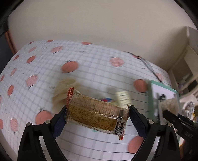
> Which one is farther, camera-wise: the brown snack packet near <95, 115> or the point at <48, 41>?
the point at <48, 41>
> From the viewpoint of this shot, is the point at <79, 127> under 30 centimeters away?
yep
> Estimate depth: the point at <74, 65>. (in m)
0.286 meters
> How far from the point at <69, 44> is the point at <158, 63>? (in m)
0.616 meters
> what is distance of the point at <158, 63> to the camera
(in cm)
41.1 centimeters
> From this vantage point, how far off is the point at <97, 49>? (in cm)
35.9 centimeters
